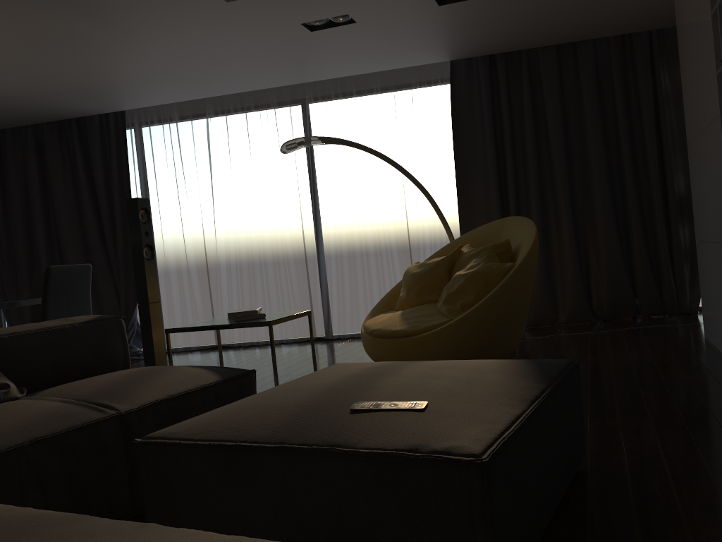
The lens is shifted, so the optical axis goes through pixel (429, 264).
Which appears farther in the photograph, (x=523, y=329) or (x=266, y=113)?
(x=266, y=113)

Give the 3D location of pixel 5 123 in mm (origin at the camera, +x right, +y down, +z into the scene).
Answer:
(-4236, -1410, 6210)

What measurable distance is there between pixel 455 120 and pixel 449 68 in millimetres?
701

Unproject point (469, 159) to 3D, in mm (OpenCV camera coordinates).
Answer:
(372, -980, 5757)

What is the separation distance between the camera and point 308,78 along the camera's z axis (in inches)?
224

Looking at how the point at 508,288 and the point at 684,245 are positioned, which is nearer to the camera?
the point at 508,288

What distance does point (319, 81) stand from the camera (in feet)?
20.7

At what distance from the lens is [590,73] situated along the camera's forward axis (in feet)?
18.0

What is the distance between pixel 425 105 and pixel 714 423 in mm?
4374

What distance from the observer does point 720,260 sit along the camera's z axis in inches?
145

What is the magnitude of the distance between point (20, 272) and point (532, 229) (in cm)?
566

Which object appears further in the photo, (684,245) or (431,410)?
(684,245)

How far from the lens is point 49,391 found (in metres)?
2.37

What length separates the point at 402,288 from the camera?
4539 millimetres

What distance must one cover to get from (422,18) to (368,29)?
0.42m

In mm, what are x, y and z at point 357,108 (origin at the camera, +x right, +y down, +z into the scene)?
(-726, -1579, 6263)

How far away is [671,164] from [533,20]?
177 cm

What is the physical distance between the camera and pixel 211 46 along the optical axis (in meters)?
4.63

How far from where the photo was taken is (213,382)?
249 cm

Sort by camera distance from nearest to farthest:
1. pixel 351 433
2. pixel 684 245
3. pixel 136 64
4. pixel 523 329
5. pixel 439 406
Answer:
pixel 351 433
pixel 439 406
pixel 523 329
pixel 136 64
pixel 684 245

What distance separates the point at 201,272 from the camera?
6578mm

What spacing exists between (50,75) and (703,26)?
4771 mm

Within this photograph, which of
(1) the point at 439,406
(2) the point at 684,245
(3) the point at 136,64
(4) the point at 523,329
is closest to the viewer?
(1) the point at 439,406
